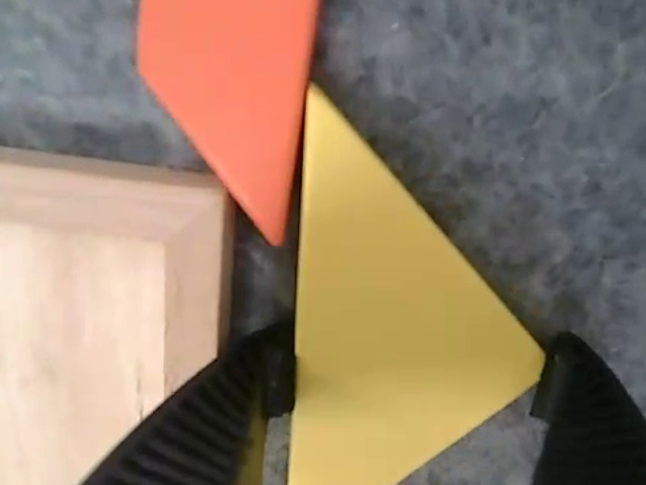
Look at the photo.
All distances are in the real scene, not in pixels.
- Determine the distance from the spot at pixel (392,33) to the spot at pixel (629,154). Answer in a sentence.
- Measured in 3D, the distance from the spot at pixel (392,33) to the spot at pixel (629,154) is 4.6 centimeters.
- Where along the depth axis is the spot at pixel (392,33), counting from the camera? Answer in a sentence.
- The depth at the spot at pixel (392,33) is 9.8 centimeters.
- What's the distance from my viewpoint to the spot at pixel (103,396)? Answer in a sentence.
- The range from the camera to the spot at pixel (103,396) is 12.7 centimeters.
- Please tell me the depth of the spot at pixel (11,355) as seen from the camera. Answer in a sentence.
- The distance from the camera to the spot at pixel (11,355) comes out to 12.5 centimeters.
